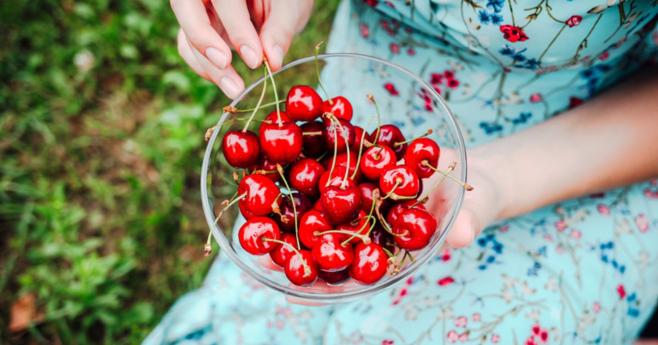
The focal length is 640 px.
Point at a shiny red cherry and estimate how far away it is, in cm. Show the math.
Position in the image: (282, 142)
Edges: (262, 126), (299, 156)
Span in the image = sqrt((299 - 262)**2 + (156 - 126)**2) = 48 px
Physical span ~ 2.5 cm
Distance from the camera = focal length * physical span / span in the image = 640 * 2.5 / 48 = 33.3 cm
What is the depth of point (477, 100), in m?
0.426
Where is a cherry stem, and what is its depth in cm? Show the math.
Position in the image: (291, 202)
Edges: (280, 164), (300, 247)
Span in the image = sqrt((300 - 280)**2 + (247 - 164)**2) = 85 px
Physical span ~ 4.6 cm
Distance from the camera = focal length * physical span / span in the image = 640 * 4.6 / 85 = 34.6 cm
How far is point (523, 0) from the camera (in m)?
0.350
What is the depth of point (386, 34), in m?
0.433
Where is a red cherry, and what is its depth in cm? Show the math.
Position in the image: (414, 229)
Edges: (397, 244), (431, 213)
Span in the image = sqrt((431 - 397)**2 + (244 - 213)**2) = 46 px
Physical span ~ 2.4 cm
Distance from the camera = focal length * physical span / span in the image = 640 * 2.4 / 46 = 33.4 cm
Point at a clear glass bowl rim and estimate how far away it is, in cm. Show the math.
Position in the image: (364, 288)
Edges: (226, 255), (457, 128)
Span in the image = sqrt((457 - 226)**2 + (255 - 128)**2) = 264 px
Physical span ~ 14.0 cm
Distance from the camera = focal length * physical span / span in the image = 640 * 14.0 / 264 = 33.9 cm
